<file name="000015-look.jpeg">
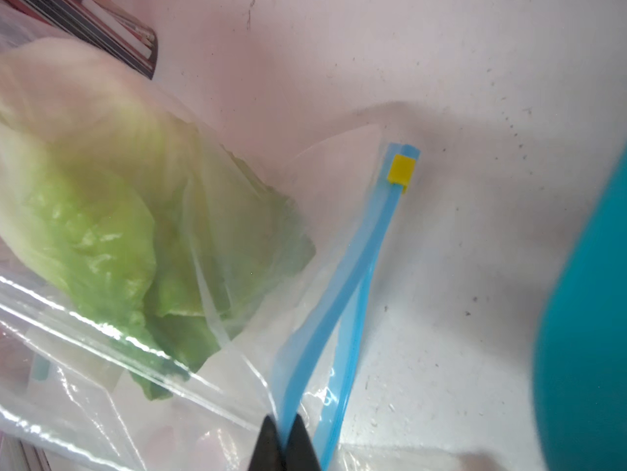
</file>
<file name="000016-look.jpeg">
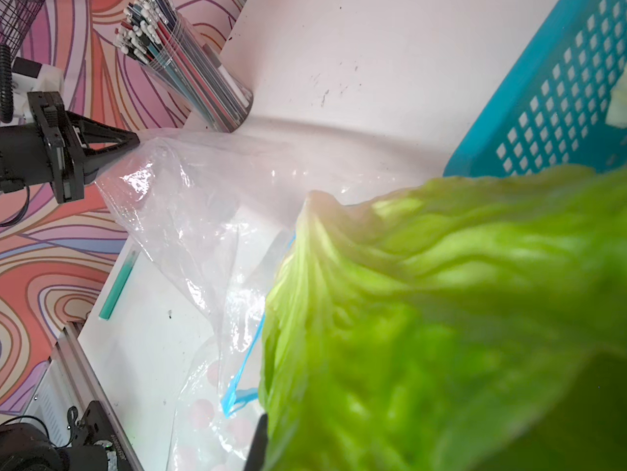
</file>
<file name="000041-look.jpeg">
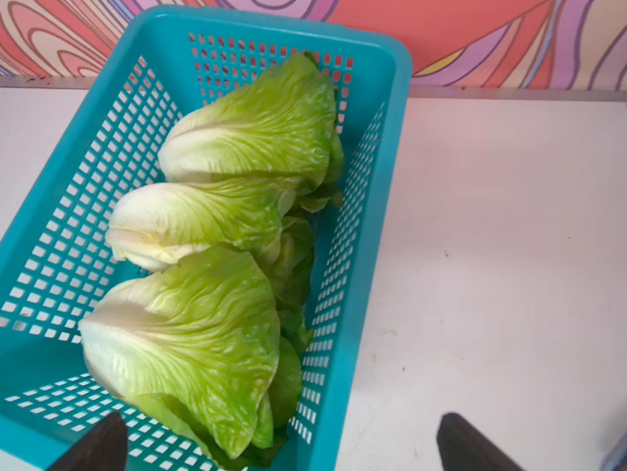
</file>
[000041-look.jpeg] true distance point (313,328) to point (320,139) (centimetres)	15
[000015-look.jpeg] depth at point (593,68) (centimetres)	13
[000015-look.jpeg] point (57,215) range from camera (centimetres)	10
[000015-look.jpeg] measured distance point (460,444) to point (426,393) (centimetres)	2
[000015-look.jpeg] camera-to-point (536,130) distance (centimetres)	14
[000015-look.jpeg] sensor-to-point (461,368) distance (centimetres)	15
